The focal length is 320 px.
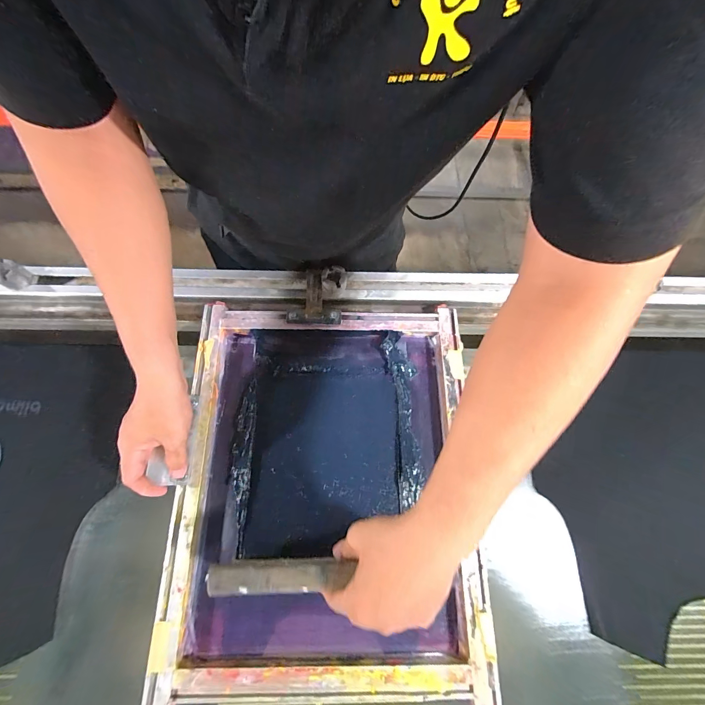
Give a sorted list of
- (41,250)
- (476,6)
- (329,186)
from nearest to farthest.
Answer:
(476,6) < (329,186) < (41,250)

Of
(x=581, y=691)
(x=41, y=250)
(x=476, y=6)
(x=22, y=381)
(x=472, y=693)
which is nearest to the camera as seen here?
(x=476, y=6)

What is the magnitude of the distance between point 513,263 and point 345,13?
1641 millimetres

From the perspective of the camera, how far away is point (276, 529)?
1.374 feet

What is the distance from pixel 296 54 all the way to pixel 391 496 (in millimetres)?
458

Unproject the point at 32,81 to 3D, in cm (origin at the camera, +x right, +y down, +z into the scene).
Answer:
(-23.0, -19.4, 23.1)

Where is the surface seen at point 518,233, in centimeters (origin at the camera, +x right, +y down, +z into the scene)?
(81.2, -57.7, 162.5)

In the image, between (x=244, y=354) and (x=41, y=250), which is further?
(x=41, y=250)

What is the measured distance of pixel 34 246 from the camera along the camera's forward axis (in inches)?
60.75

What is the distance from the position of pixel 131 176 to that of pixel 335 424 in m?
0.38

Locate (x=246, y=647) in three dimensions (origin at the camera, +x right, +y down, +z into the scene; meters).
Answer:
(-0.129, 0.358, 0.377)

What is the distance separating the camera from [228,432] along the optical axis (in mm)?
473

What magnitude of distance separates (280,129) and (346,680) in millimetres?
558

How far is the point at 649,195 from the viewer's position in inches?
7.16

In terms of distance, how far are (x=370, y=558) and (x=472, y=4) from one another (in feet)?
1.21

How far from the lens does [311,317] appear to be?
510mm

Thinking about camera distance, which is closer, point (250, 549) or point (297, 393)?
point (250, 549)

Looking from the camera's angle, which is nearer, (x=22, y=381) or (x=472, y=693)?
(x=472, y=693)

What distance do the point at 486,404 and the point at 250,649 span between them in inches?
16.27

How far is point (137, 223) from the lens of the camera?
320 mm

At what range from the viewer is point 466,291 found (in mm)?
557

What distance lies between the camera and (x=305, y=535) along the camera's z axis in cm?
41.6

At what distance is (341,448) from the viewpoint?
473 millimetres
